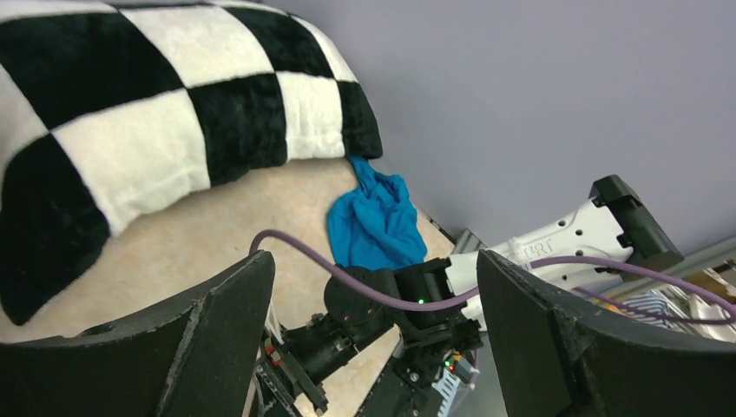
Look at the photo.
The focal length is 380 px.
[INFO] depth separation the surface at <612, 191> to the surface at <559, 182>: 36.6 centimetres
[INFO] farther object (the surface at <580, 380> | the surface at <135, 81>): the surface at <135, 81>
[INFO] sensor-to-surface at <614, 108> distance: 62.1 centimetres
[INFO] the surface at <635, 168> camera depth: 65.2 centimetres
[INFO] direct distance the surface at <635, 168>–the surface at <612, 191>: 36.4 centimetres
